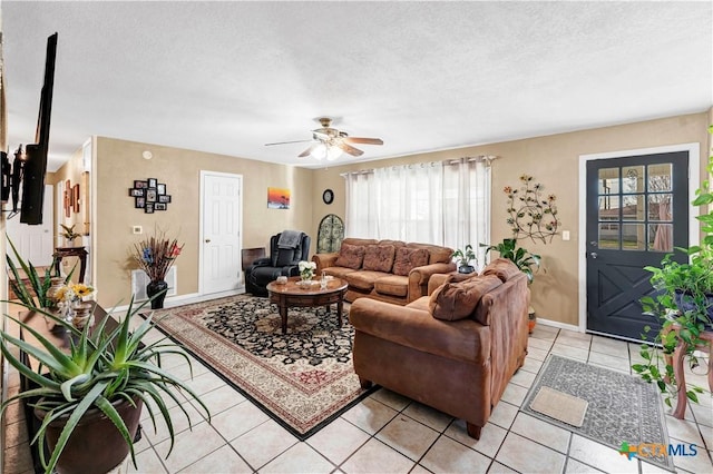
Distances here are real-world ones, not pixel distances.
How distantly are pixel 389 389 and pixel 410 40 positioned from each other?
245 centimetres

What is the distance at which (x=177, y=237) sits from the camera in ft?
16.5

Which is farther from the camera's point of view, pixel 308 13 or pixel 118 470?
pixel 308 13

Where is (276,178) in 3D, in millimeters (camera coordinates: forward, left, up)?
(6352, 1579, 1159)

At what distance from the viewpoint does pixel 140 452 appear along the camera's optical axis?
6.06 ft

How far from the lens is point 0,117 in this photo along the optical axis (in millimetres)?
1878

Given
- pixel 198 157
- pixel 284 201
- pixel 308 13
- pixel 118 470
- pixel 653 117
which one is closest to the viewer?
pixel 118 470

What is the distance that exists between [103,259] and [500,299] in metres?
4.96

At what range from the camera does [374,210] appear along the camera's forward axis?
5.84 meters

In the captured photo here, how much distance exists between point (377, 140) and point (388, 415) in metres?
2.52

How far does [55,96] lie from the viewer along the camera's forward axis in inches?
117

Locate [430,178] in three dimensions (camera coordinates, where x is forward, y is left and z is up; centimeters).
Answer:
(512, -118, 93)

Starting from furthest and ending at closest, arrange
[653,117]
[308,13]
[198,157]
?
1. [198,157]
2. [653,117]
3. [308,13]

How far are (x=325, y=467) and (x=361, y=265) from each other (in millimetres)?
3641

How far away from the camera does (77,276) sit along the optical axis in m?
5.04

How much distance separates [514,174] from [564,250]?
117 centimetres

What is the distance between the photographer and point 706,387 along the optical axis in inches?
103

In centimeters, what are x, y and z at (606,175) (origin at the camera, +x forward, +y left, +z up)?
(368, -287, 71)

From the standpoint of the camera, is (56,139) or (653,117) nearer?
(653,117)

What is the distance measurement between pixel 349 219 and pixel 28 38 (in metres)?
4.72

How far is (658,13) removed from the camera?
173 cm

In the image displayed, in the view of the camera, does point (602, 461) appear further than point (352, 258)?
No

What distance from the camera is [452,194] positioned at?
4.88 meters
